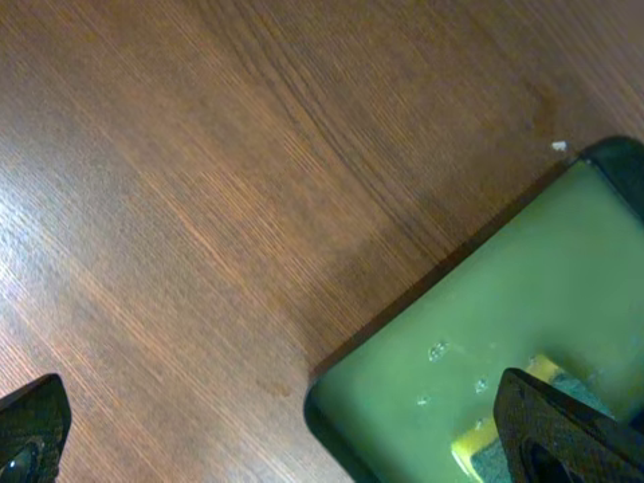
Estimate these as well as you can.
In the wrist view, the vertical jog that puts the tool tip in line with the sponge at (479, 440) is one hundred seventy-eight millimetres down.
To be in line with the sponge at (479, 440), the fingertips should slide one hundred thirty-two millimetres to the right.
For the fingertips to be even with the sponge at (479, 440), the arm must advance one hundred thirty-four millimetres.
